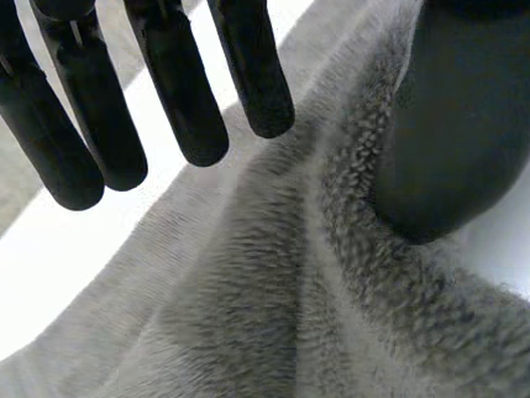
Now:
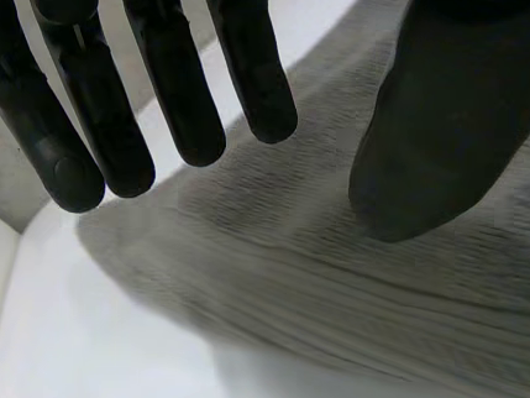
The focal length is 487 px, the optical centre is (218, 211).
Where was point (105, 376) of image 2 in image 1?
out of view
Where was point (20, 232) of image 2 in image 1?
out of view
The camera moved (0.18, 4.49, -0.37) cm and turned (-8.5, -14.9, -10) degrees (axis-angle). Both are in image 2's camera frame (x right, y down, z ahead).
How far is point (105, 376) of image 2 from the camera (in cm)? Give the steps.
In image 1: out of view, so can't triangulate
Depth ≈ 28.5 cm
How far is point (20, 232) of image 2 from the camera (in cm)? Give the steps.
In image 1: out of view, so can't triangulate
Depth ≈ 70.3 cm
